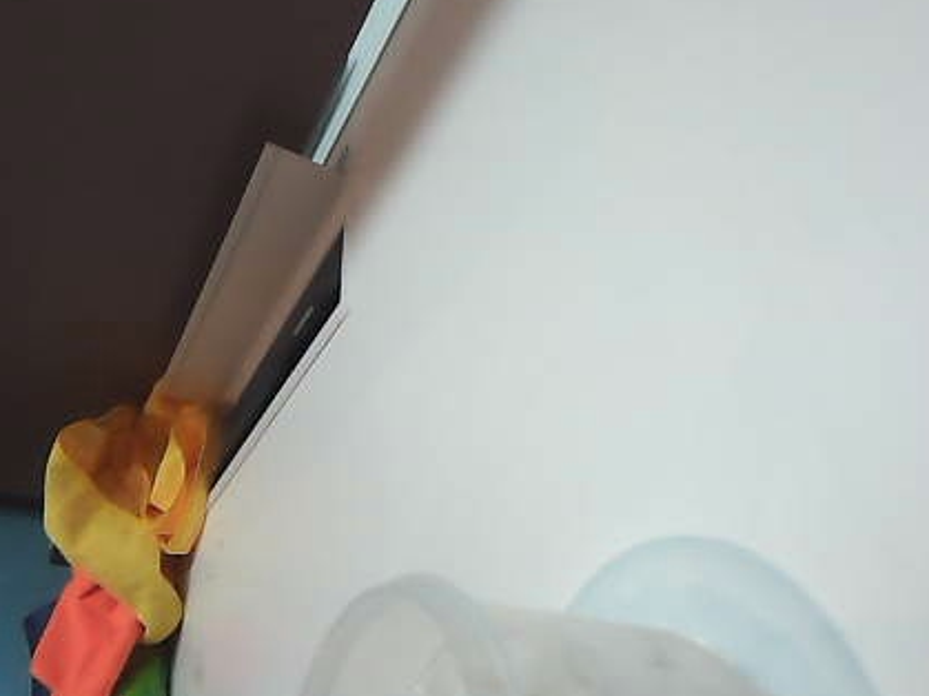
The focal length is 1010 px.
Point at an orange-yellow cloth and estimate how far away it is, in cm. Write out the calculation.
Pixel: (125, 475)
Endpoints: (46, 491), (201, 527)
Apparent size = sqrt((201 - 46)^2 + (527 - 491)^2) = 159 px
True size: about 13.9 cm
Depth = focal length * true size / apparent size = 1010 * 13.9 / 159 = 88.3 cm
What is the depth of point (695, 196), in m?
0.279
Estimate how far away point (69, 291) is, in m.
0.810
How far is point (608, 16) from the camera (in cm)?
34.7
